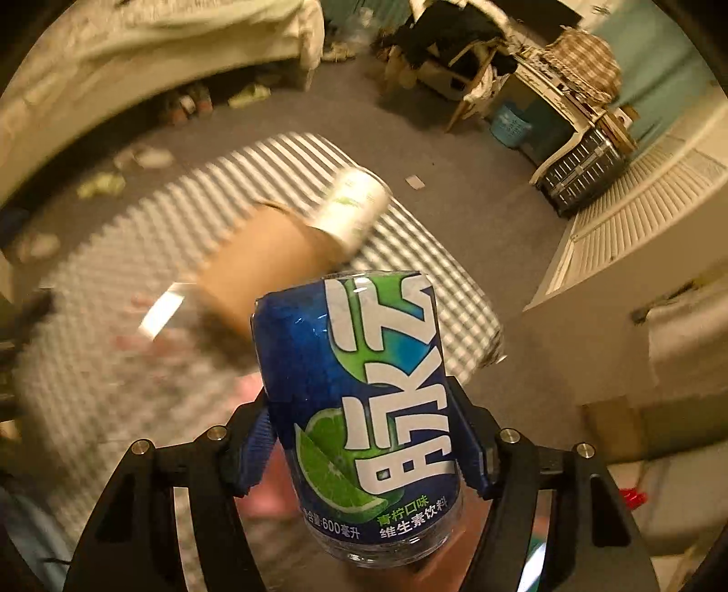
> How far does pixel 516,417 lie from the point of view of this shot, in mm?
Around 899 millimetres.
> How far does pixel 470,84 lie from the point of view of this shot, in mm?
Around 1155 millimetres.
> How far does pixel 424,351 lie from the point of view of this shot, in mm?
Around 85 millimetres.
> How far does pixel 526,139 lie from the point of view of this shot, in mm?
Around 1705 millimetres.
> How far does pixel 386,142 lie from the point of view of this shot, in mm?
Around 1249 millimetres.
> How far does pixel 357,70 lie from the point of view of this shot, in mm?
Around 1574 millimetres.
